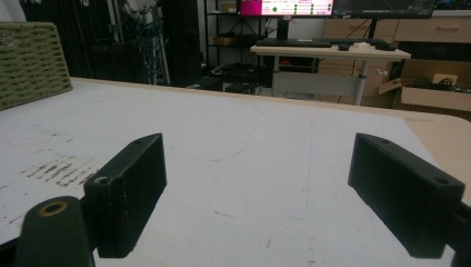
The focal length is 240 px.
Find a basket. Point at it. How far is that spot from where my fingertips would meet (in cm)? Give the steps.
Where the fingertips would meet: at (254, 147), depth ≈ 11.2 cm
Basket: at (30, 61), depth ≈ 39.6 cm
Ahead = object depth − fingertip depth = 39.6 − 11.2 = 28.4 cm
Right of the fingertips ≈ -34.7 cm
Down from the fingertips ≈ -12.4 cm
Distance = √(ahead² + right² + down²) = √(28.4² + (-34.7)² + (-12.4)²) = 46.5 cm
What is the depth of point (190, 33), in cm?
233.8
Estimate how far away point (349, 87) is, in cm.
163.9
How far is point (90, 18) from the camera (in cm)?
211.5
